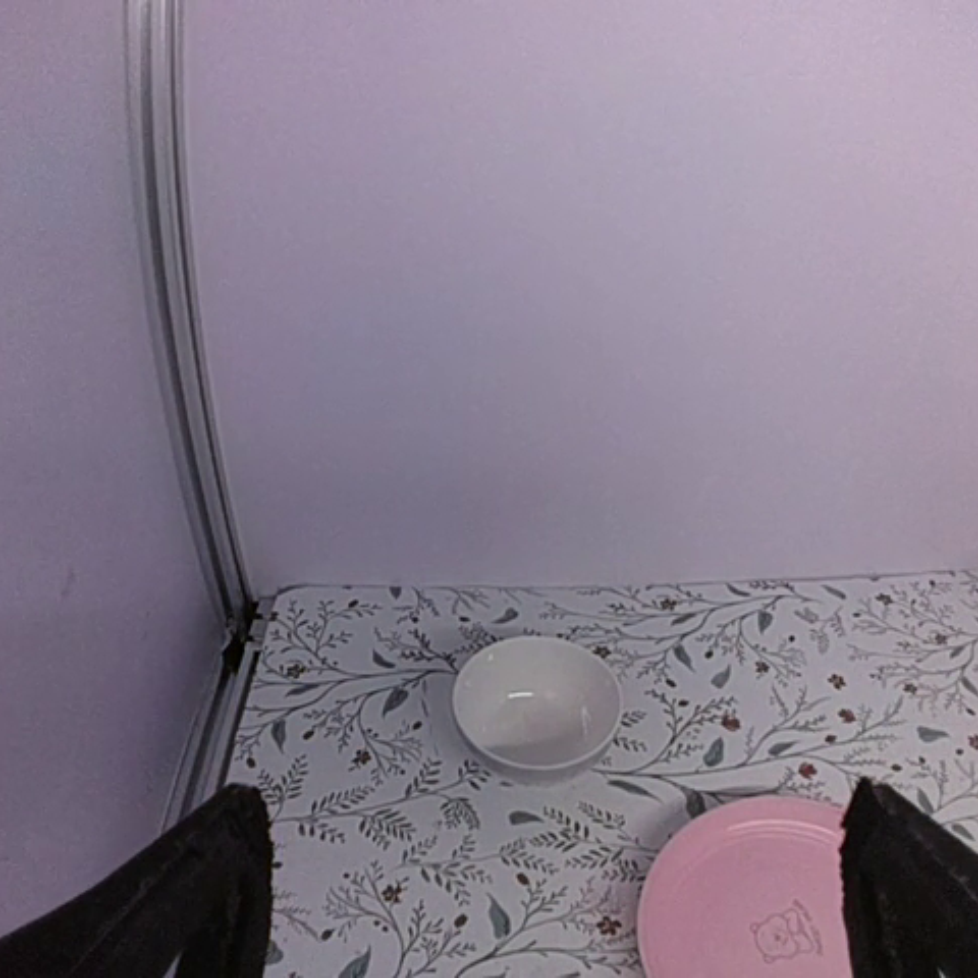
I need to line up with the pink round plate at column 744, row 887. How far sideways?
Right 12.4 centimetres

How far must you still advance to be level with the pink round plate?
17.7 centimetres

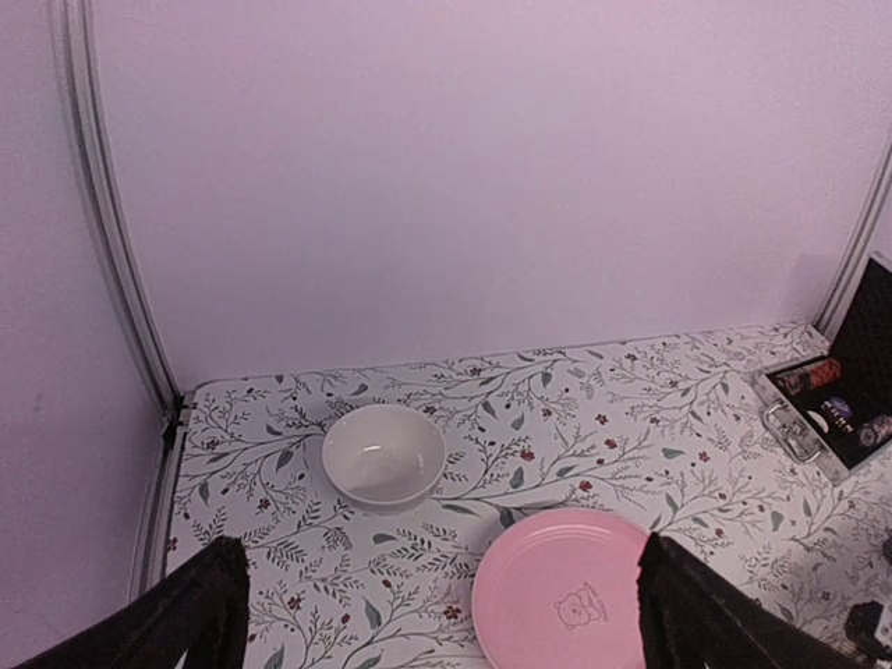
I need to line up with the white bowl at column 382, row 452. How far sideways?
Left 6.2 centimetres

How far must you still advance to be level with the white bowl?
30.7 centimetres

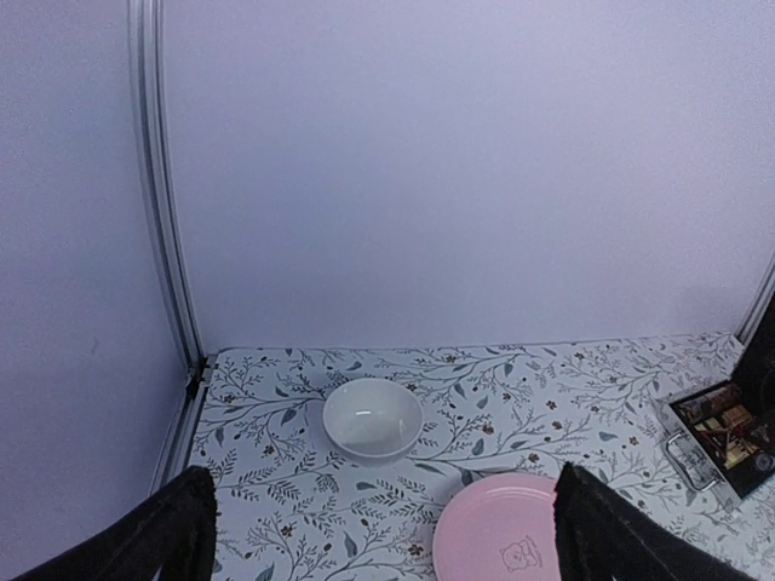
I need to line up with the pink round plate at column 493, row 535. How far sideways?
Right 11.8 centimetres

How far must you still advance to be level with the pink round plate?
16.7 centimetres

